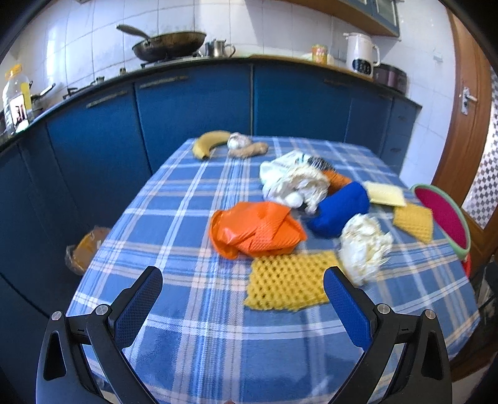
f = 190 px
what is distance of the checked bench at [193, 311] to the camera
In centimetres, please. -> It's roughly 15.1cm from the lens.
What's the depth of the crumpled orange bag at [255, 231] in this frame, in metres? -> I'd estimate 0.173m.
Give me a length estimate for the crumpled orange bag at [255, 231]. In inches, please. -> 3.7in end to end.
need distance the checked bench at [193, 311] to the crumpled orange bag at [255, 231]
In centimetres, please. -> roughly 9.3cm
